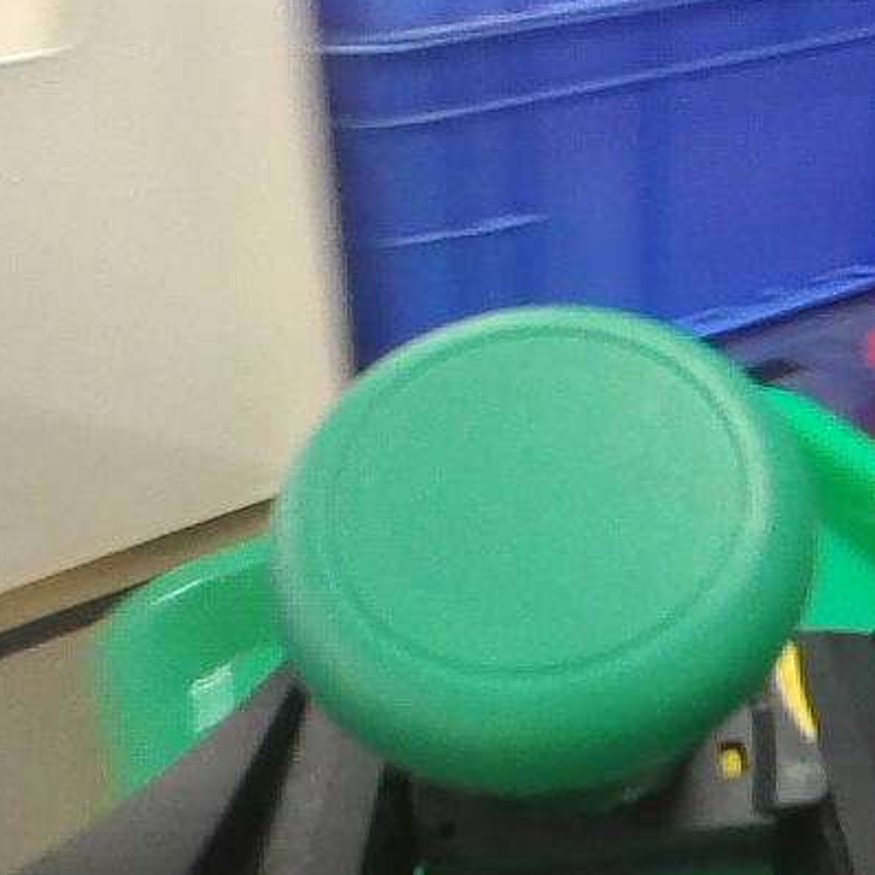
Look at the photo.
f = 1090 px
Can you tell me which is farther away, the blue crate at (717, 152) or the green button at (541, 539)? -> blue crate
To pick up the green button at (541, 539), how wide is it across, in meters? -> 0.036
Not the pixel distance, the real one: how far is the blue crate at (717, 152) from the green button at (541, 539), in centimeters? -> 45.3
